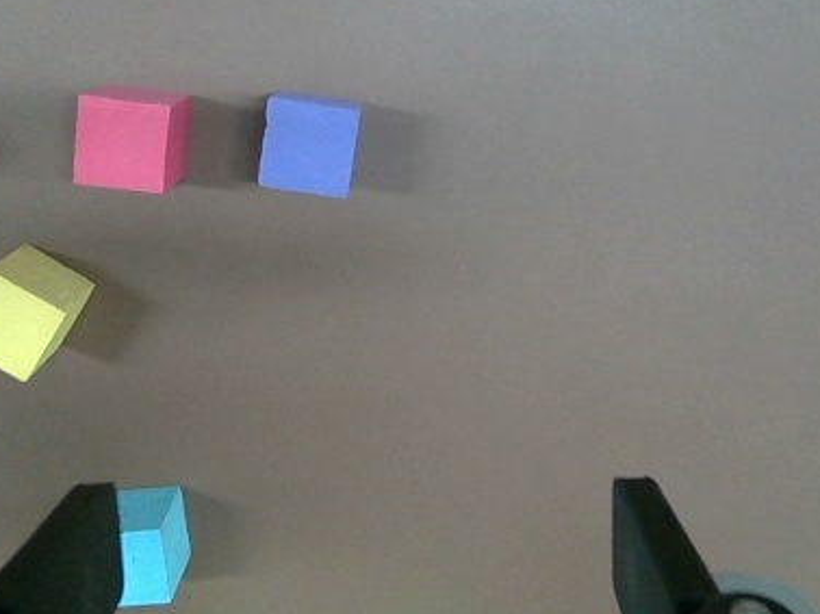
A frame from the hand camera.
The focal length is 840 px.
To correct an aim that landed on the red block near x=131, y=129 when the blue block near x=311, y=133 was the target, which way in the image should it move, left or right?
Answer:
right
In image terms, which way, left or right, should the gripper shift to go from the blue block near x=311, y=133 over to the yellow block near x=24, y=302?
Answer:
left
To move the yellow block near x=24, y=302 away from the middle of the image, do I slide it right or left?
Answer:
left
